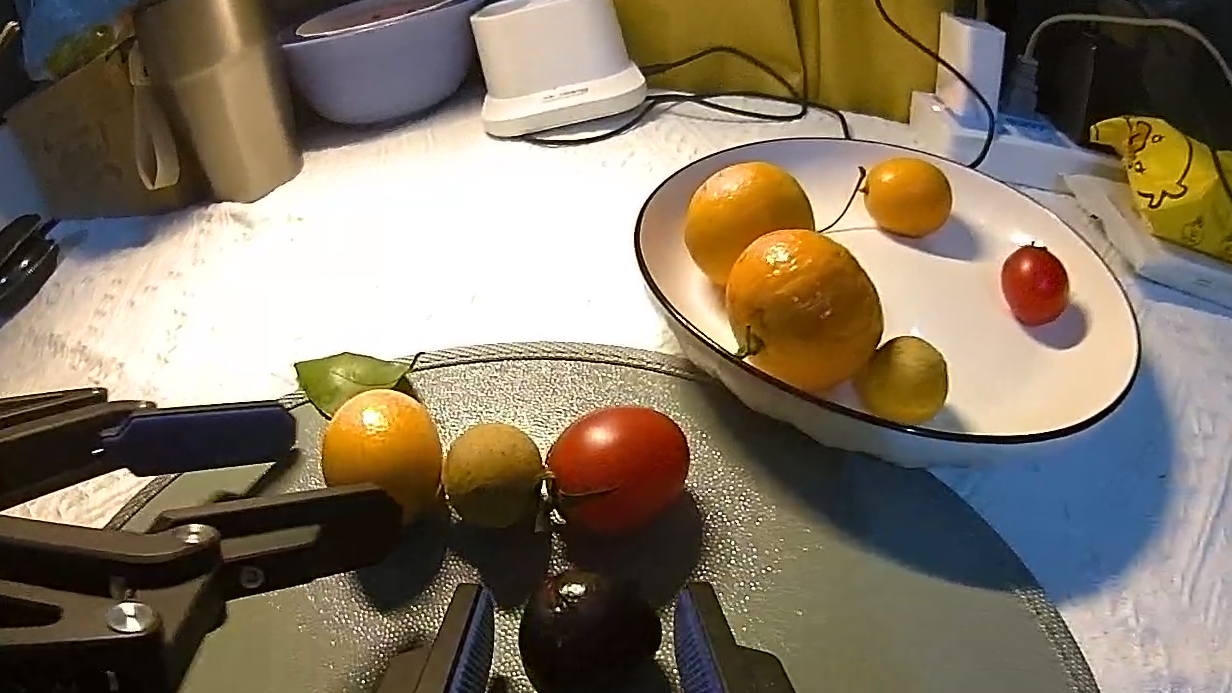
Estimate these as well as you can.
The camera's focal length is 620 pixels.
Is the dark fruit at (587, 630) over 4 cm wide? Format: JSON
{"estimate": false}
Should the dark fruit at (587, 630) go down or up in the frame in order to reach the white plate at (1026, 386)? Format: JSON
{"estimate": "up"}
is the tomato at (620, 463) too wide for a gripper opening of 4.6 cm? Format: JSON
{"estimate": false}
For a robot that picked up the white plate at (1026, 386), which way would it carry it to reach the biggest orange at (803, 305), left or right in the frame? Format: JSON
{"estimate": "left"}
